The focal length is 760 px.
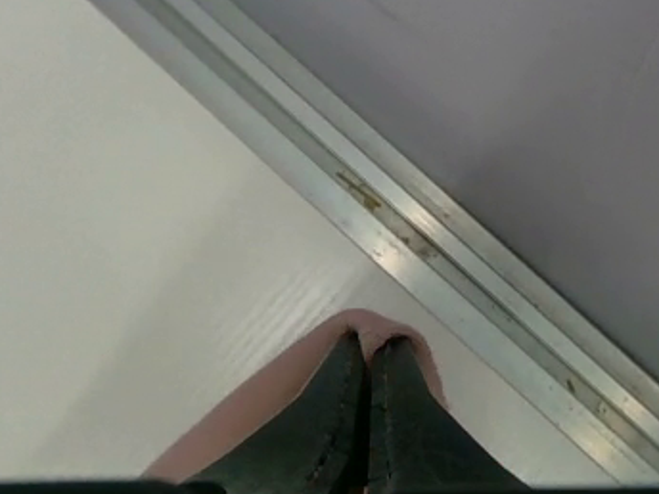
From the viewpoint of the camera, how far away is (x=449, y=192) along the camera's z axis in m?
0.373

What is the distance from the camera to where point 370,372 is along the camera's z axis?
0.122 meters

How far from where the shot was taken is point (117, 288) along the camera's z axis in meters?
0.334

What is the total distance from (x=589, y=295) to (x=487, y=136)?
102 mm

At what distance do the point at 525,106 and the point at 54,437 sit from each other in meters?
0.231

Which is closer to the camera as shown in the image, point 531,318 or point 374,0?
point 374,0

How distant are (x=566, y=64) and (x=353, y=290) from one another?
15.2 cm

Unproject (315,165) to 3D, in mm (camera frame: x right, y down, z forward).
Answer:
(-6, -38, 360)

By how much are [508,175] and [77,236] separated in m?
0.186

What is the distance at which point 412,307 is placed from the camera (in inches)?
13.22

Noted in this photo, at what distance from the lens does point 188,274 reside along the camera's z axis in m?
0.336

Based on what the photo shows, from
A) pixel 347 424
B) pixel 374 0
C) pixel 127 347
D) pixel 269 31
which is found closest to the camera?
pixel 347 424

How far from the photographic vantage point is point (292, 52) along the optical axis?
0.377 metres

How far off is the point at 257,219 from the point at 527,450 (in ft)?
0.515

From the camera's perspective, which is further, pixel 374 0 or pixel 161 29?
pixel 161 29

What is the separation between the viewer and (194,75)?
36.2 cm

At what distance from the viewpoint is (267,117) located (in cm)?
36.4

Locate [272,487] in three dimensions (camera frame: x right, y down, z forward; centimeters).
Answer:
(-0.6, 2.5, 7.8)

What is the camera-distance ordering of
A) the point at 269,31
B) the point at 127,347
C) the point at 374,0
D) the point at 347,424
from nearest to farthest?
the point at 347,424, the point at 374,0, the point at 127,347, the point at 269,31

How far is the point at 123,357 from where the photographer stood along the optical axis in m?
0.329

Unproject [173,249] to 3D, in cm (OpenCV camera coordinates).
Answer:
(-6.7, 0.1, 33.8)

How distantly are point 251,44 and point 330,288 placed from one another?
13.0 centimetres
